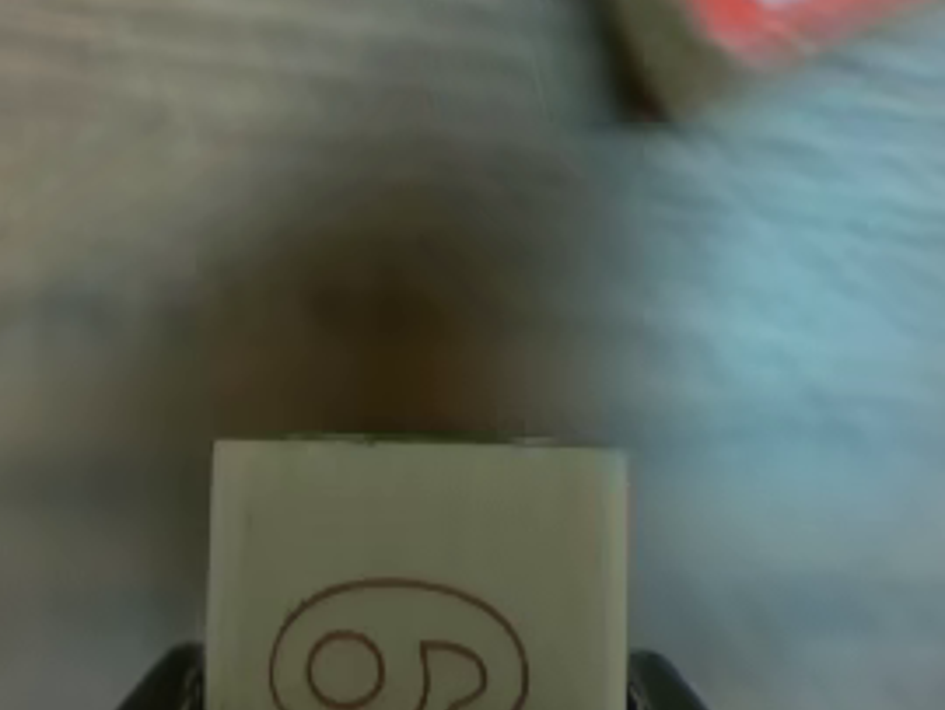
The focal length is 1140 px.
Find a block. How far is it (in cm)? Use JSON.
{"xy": [414, 676], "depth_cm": 8.0}
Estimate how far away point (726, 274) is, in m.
0.120
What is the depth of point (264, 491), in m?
0.083
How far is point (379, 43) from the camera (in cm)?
12.5
